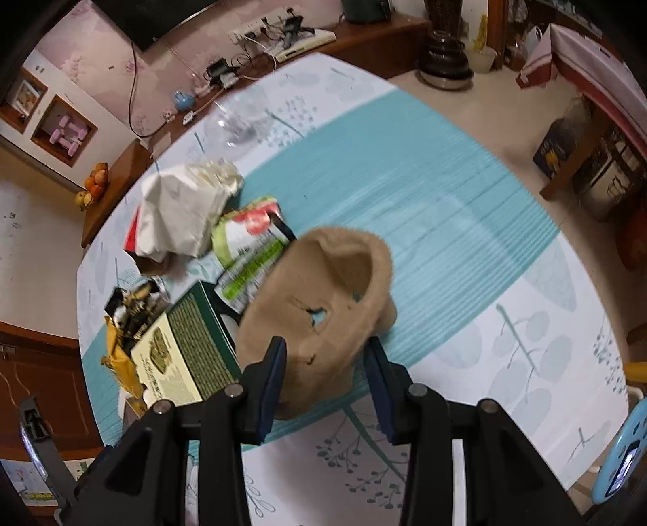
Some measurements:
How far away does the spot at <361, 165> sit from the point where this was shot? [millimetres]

199 millimetres.

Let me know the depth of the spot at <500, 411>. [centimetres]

5.8 centimetres.

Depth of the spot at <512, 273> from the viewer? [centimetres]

14.3 centimetres.

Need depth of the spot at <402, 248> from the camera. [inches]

6.7 inches.

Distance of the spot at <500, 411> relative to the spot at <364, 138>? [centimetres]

23.2 centimetres.

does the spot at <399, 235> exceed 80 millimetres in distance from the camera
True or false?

True.

